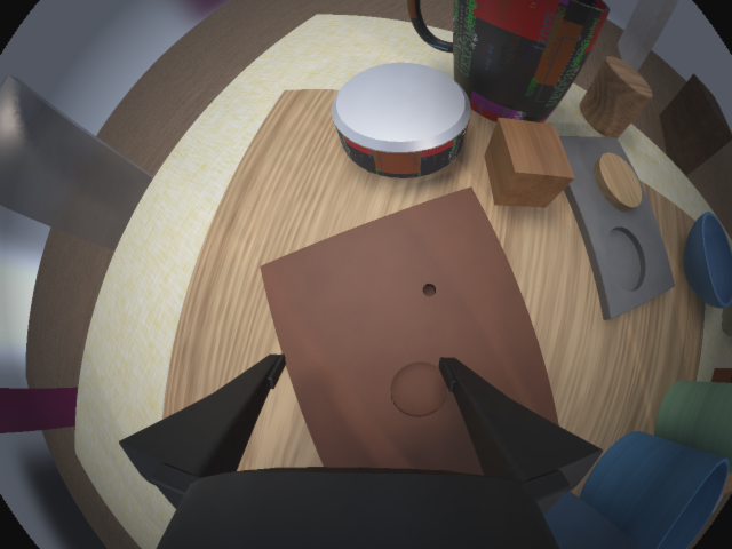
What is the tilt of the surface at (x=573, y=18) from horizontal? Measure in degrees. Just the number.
90

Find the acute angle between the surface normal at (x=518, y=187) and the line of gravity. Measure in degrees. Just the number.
90

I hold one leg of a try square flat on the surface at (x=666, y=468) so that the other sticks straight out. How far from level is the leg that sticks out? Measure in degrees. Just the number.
0

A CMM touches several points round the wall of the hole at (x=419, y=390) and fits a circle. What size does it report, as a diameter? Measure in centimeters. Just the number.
3.0

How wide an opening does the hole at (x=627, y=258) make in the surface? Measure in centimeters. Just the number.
4.5

